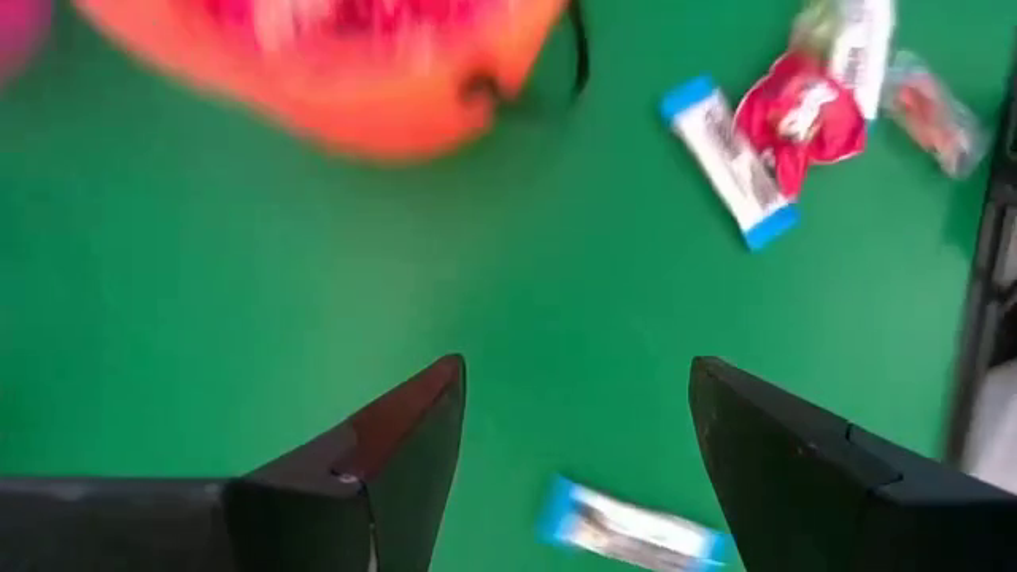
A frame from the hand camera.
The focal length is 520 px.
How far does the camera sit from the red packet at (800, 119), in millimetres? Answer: about 260 millimetres
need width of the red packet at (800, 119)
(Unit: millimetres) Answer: about 58 millimetres
